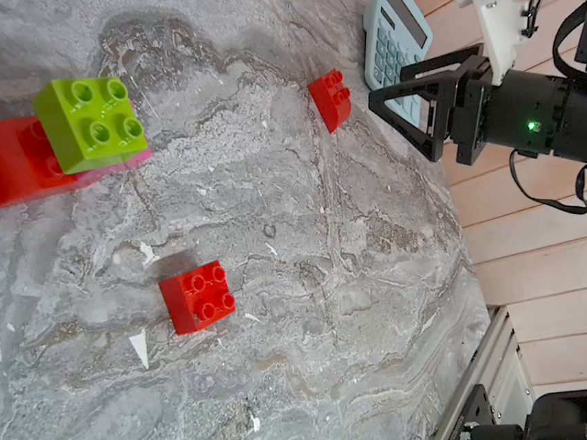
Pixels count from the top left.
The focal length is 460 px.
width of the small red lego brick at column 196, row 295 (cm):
3.4
